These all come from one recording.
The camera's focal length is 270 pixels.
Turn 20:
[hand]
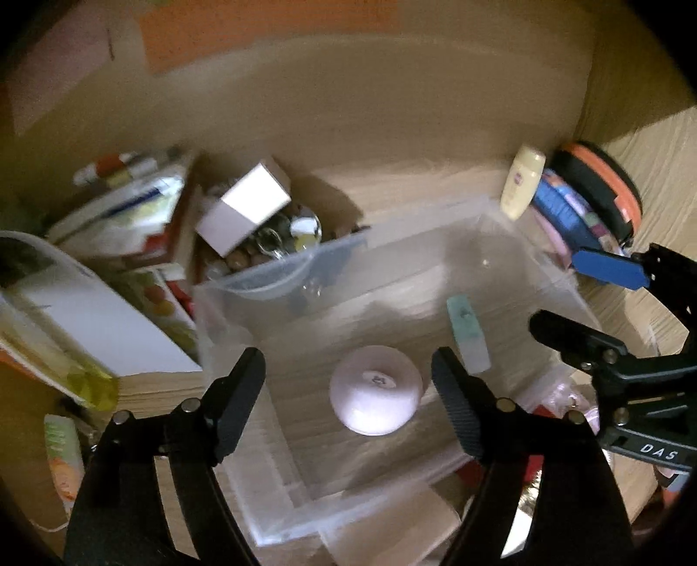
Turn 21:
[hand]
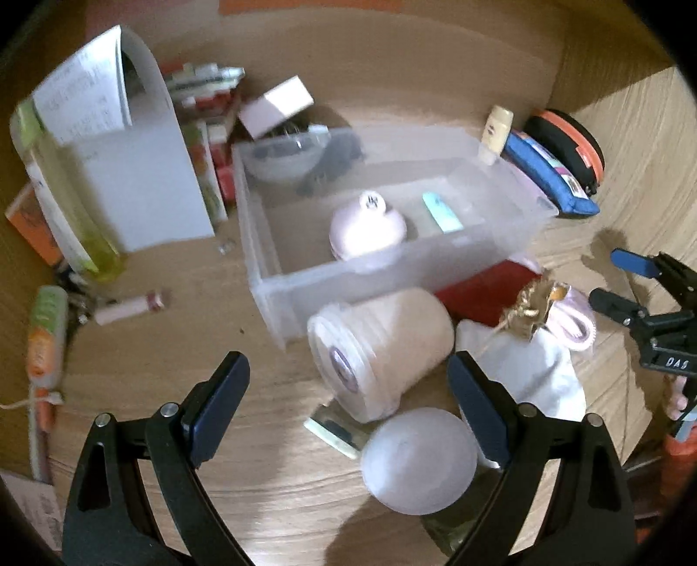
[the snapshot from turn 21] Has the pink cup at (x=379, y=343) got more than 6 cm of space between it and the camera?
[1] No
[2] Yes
[2] Yes
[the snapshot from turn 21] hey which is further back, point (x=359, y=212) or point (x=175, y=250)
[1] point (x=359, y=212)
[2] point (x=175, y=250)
[2] point (x=175, y=250)
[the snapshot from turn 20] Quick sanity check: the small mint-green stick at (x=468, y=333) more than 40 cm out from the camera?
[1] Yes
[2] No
[2] No
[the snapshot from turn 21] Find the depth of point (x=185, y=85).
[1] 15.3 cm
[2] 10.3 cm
[1] 15.3 cm
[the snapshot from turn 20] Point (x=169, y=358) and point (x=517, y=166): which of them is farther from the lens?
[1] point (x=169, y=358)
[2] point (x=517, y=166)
[2] point (x=517, y=166)
